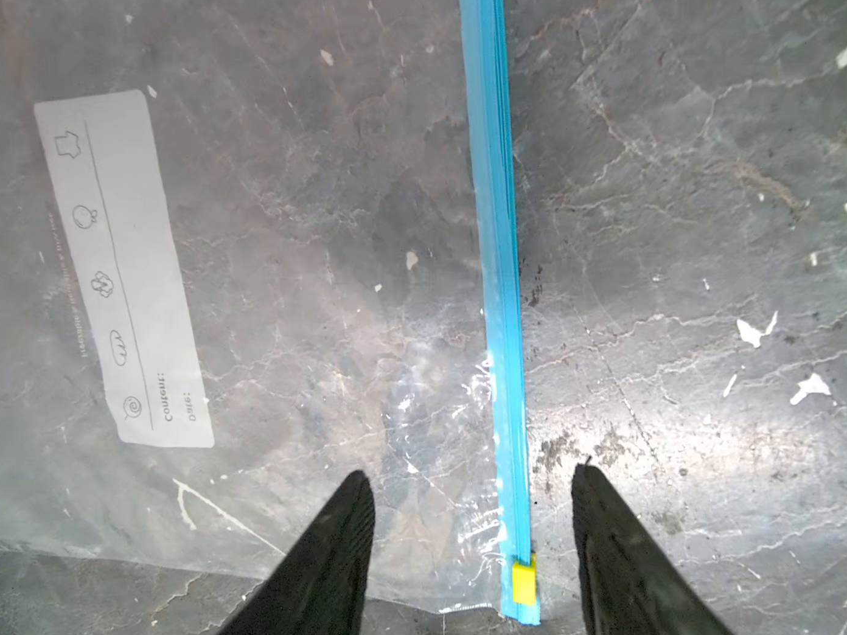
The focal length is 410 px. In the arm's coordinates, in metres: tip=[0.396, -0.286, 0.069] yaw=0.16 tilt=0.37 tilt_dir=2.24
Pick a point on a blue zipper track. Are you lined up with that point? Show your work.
Blue zipper track: pixel (512, 454)
Where the gripper would land: (498, 399)
Gap right in the picture ≈ 0.005 m
Gap up in the picture ≈ -0.019 m
Picture right, in the arm's axes = (cos(yaw), sin(yaw)) = (cos(0.16), sin(0.16)) = (0.987, 0.159)
Picture up, in the arm's axes = (-sin(yaw), cos(yaw)) = (-0.159, 0.987)
Move = gap right × picture right + gap up × picture up = 0.005 × (0.987, 0.159) + (-0.019) × (-0.159, 0.987) = (0.008, -0.018) m
Goal = tip + move = (0.396, -0.286) + (0.008, -0.018) = (0.404, -0.304) m
Length of the move = √(0.008² + (-0.018)²) = 0.01970 m
Lined up (within 0.02 m)? 0.01970 < 0.02, so yes
